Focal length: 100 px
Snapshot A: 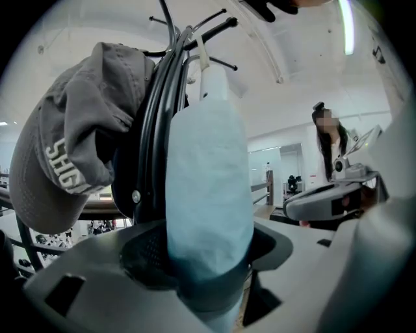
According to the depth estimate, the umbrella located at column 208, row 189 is 2.6in from the camera.
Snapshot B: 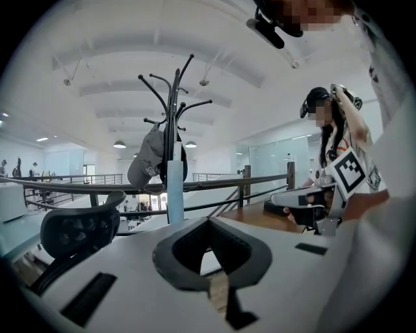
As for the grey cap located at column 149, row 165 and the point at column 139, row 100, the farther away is the point at column 139, row 100.
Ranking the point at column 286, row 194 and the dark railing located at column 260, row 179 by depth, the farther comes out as the dark railing located at column 260, row 179.
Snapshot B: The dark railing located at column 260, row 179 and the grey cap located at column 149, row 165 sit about 50.4in from each other.
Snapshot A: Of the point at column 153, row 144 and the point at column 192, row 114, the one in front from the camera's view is the point at column 192, row 114.
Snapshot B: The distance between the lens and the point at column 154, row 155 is 14.3in.
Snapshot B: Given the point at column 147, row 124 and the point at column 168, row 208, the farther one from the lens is the point at column 147, row 124.
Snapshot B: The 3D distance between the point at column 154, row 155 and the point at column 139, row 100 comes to 151.8in.
